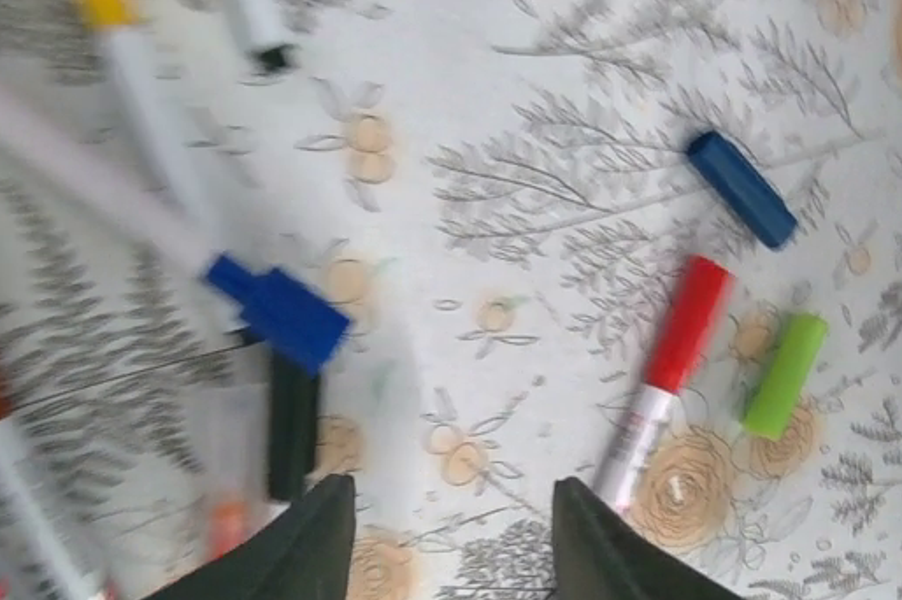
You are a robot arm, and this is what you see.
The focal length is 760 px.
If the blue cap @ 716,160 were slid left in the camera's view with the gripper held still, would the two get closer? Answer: Yes.
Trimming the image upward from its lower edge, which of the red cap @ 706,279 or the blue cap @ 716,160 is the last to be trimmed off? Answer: The blue cap.
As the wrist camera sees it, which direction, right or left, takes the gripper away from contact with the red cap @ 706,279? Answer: Left.
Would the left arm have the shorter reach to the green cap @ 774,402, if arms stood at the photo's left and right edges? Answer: No.
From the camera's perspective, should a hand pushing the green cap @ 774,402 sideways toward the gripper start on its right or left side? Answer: Right.
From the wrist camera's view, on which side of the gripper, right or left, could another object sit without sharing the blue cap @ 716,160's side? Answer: Left.
